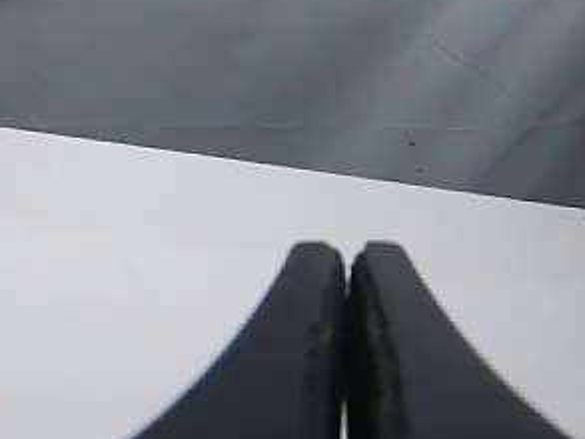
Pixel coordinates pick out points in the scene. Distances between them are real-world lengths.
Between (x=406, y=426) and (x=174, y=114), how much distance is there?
1.006m

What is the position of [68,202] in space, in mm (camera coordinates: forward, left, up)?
(633, 141, 11)

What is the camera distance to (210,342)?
0.518 m

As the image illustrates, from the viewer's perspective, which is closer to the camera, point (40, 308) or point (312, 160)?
point (40, 308)

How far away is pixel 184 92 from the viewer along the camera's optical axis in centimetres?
105.5

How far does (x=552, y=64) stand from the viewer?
41.02 inches

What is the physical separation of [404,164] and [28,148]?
502 millimetres

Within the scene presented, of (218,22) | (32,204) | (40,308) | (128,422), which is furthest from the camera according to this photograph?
(218,22)

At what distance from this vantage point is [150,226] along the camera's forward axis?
24.28 inches

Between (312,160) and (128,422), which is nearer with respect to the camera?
(128,422)

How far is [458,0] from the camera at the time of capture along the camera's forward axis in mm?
1009

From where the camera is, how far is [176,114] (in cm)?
106.6

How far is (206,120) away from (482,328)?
576 millimetres

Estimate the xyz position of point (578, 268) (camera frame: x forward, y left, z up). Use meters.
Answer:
(0.629, -0.182, -0.031)

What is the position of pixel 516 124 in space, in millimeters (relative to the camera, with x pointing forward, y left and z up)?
(1071, -246, 104)

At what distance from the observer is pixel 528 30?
102.5 cm

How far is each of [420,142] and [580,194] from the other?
0.638 feet

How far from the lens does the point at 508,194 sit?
110.7 centimetres

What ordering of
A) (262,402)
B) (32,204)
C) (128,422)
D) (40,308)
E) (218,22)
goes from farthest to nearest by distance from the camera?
(218,22), (32,204), (40,308), (128,422), (262,402)

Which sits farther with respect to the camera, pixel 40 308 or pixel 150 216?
pixel 150 216

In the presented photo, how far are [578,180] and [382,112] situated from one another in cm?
23.8

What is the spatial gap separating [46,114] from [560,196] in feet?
1.887

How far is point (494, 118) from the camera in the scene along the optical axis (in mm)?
1069
